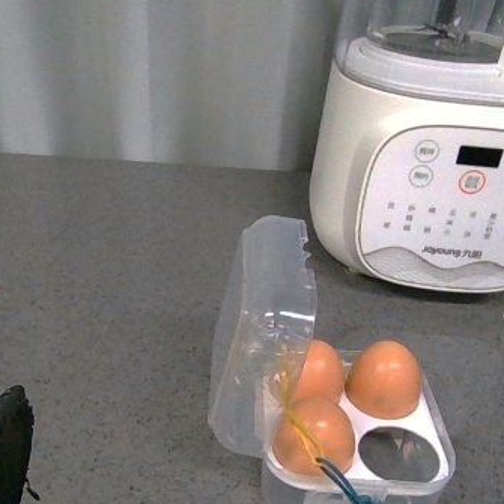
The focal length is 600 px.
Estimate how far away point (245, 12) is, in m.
0.638
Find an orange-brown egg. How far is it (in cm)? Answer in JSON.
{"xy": [384, 385], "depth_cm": 32.6}
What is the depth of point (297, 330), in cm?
23.4
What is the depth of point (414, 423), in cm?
32.2
